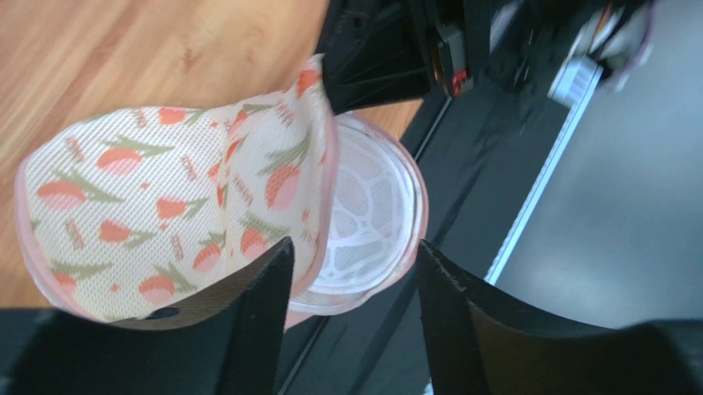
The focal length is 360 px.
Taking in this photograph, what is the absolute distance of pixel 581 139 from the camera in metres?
0.370

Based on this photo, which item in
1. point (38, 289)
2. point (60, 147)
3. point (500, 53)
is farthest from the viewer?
point (500, 53)

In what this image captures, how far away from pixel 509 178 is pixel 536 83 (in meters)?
0.102

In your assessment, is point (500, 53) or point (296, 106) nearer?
point (296, 106)

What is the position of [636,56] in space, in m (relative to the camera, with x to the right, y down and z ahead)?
(0.297, -0.154, 0.374)

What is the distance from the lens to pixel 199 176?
11.80 inches

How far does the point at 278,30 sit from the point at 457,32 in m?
0.233

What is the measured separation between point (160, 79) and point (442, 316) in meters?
0.324

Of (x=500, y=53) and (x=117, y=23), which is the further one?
(x=500, y=53)

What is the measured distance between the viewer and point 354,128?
21.6 centimetres

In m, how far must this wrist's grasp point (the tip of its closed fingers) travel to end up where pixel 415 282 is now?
0.209

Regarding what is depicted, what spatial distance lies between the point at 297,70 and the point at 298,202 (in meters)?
0.195

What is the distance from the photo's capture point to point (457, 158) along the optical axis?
35.2cm

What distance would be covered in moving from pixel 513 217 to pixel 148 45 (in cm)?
37.9

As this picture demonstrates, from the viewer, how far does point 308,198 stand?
178 mm

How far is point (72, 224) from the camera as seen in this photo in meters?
0.277

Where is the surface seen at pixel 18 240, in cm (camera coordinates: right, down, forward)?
(-26.0, 3.0, 27.2)

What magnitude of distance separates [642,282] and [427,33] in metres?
0.386

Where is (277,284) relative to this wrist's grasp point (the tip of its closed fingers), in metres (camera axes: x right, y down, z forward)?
(-0.025, 0.008, -0.033)

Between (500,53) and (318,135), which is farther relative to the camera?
(500,53)

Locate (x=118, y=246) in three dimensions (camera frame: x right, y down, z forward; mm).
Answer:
(-191, 36, 284)

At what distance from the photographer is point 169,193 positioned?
0.958 ft

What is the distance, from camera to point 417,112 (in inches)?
13.81

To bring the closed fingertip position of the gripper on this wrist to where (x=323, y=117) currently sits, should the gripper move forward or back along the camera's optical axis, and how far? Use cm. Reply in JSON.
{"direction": "forward", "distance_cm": 2.5}

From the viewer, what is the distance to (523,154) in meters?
0.360

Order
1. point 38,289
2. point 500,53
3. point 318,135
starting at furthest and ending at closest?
point 500,53
point 38,289
point 318,135

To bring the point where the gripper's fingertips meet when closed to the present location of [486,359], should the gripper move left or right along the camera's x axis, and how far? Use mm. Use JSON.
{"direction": "right", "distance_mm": 26}
